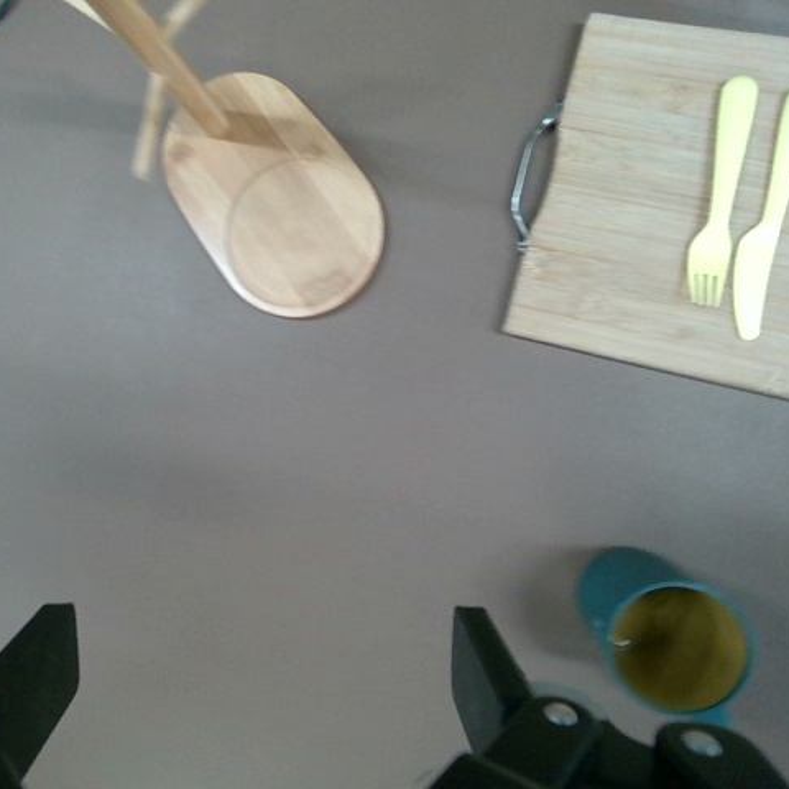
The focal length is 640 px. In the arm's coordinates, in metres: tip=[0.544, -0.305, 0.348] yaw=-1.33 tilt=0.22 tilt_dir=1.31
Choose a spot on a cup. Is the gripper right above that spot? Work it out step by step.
Cup: at (673, 640)
Where the gripper would land: (380, 486)
Error right in the image ≈ 0.205 m
Error up in the image ≈ -0.104 m
Image right, in the arm's axes = (cos(yaw), sin(yaw)) = (cos(-1.33), sin(-1.33)) = (0.238, -0.971)
Image up, in the arm's axes = (-sin(yaw), cos(yaw)) = (0.971, 0.238)
Move = error right * image right + error up * image up = 0.205 * (0.238, -0.971) + (-0.104) * (0.971, 0.238) = (-0.052, -0.224) m
Target = tip + move = (0.544, -0.305) + (-0.052, -0.224) = (0.492, -0.529) m
Distance to move = sqrt((-0.052)^2 + (-0.224)^2) = 0.230 m
Lined up (within 0.02 m)? 0.230 >= 0.02, so no
